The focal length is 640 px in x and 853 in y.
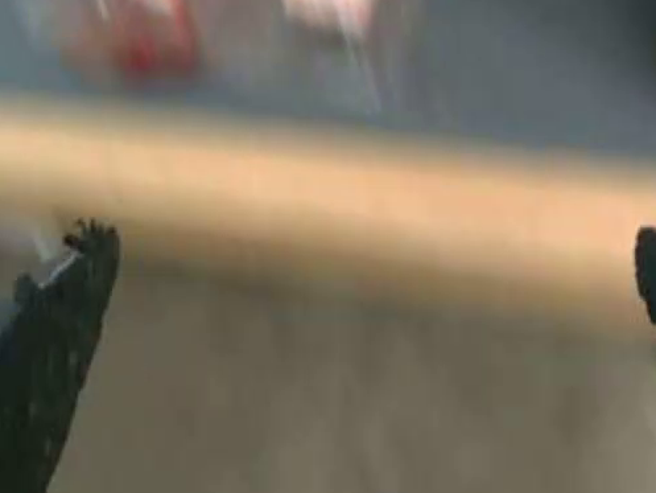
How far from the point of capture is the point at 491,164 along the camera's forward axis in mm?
309

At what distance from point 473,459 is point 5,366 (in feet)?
3.46

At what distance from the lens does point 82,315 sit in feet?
0.36

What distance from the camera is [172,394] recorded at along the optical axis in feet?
3.94

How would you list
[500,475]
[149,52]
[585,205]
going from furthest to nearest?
[500,475] → [149,52] → [585,205]

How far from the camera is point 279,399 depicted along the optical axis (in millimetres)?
1173

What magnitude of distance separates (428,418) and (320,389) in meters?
0.20

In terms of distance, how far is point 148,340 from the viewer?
128.0cm

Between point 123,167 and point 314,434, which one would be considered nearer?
point 123,167

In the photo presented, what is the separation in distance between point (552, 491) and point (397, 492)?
249 millimetres

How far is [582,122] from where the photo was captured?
31.7cm

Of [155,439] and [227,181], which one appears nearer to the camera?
[227,181]

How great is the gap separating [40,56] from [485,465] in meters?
0.87

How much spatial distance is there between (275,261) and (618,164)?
0.548ft

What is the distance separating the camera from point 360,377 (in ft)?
3.87

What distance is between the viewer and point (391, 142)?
0.32 meters

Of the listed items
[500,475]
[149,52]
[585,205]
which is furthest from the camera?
[500,475]

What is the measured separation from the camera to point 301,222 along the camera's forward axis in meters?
0.30

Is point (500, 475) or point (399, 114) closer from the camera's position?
point (399, 114)

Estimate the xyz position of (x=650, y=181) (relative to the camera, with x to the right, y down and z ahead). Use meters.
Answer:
(0.149, -0.023, 0.294)

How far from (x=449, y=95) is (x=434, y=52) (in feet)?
0.10

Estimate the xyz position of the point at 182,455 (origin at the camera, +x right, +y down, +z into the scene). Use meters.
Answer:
(-0.255, 0.275, 1.133)

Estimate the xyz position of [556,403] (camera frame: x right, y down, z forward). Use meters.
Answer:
(0.398, 0.205, 1.113)
